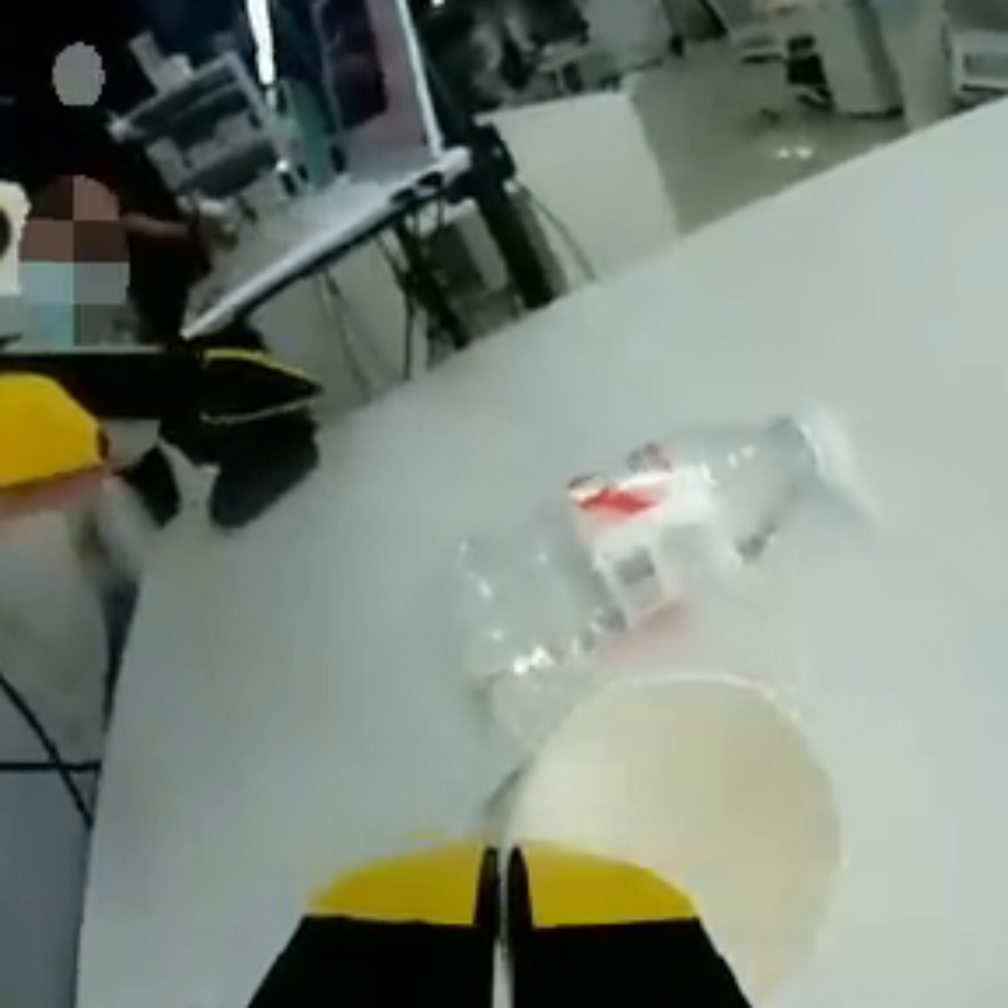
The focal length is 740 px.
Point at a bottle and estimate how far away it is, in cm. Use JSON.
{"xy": [642, 533], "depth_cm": 26.1}
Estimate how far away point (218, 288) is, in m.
0.589
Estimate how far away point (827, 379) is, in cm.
36.5
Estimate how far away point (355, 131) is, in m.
0.717
